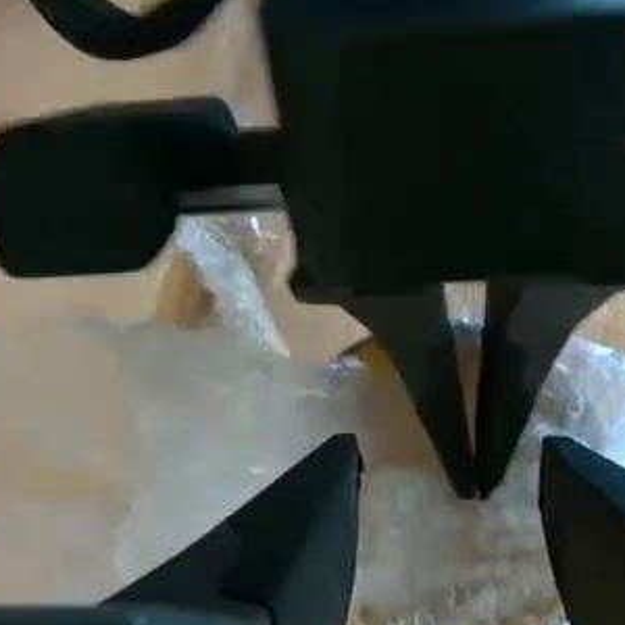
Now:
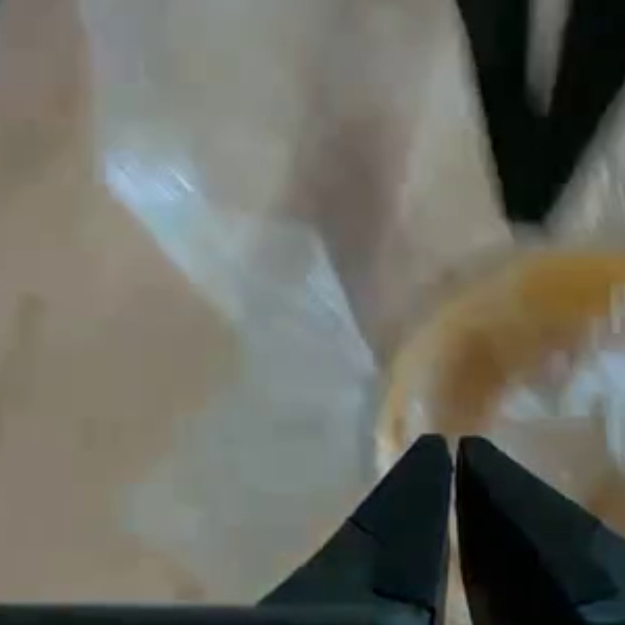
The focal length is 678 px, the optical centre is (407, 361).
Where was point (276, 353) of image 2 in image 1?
[197, 426]
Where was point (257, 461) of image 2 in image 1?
[178, 517]
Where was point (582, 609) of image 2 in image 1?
on the gripper
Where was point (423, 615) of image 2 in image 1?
on the gripper
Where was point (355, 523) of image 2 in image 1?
on the gripper
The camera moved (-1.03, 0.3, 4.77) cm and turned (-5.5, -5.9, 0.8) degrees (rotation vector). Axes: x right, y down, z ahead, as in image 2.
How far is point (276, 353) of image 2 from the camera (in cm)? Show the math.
In image 1: (197, 426)
Lens distortion: small
Without the rotation = (197, 426) rotated by (5.5, 5.9, -0.8) degrees = (273, 362)
Parallax in y = 362 - 353 = 9 px, too small to triangulate
Depth ≈ 20.0 cm
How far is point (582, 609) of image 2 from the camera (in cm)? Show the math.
In image 1: it moves with the camera, so can't triangulate
Depth ≈ 5.7 cm
